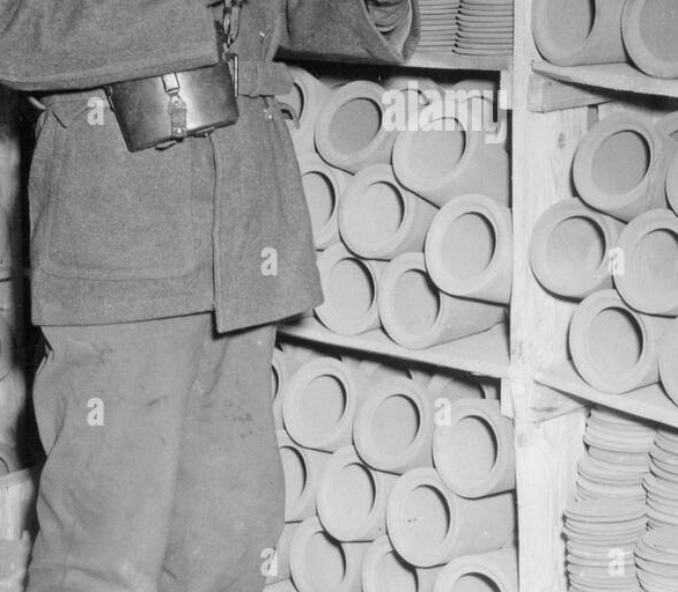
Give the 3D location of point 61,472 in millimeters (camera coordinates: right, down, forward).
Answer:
(-549, 348, 3237)

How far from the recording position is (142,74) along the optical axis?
9.63 feet

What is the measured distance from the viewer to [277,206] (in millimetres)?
3273

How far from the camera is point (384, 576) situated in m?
3.92

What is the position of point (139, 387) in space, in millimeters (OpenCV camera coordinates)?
(-393, 180, 3199)

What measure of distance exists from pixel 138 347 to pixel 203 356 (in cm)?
20

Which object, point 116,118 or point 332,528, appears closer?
point 116,118

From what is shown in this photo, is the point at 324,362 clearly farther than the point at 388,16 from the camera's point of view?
Yes

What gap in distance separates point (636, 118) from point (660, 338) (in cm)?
49

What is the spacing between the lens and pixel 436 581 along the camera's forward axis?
3820 millimetres

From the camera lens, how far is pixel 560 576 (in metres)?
3.72

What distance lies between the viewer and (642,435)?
11.8 ft

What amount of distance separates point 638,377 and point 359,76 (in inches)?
47.0

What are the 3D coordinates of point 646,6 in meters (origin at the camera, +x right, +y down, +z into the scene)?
(0.65, -0.62, 3.31)

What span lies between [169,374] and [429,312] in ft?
2.51

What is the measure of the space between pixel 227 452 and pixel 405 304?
620 mm

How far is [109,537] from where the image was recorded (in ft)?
10.6

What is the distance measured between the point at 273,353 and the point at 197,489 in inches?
21.7

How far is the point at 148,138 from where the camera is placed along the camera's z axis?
307 cm

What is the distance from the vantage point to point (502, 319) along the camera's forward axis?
3884 millimetres

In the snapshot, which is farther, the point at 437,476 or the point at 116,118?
the point at 437,476
